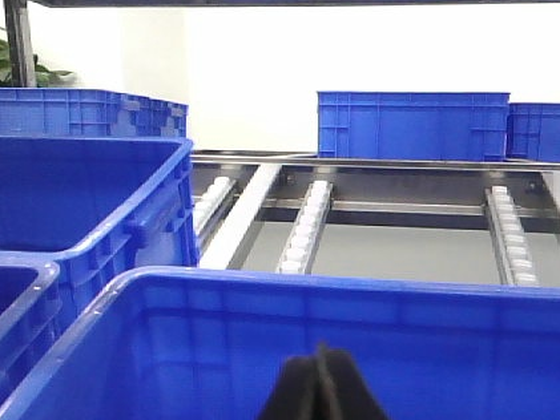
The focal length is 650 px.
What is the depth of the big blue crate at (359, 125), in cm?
147.8
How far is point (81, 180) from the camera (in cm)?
85.9
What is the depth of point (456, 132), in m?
1.497
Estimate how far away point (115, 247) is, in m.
0.598
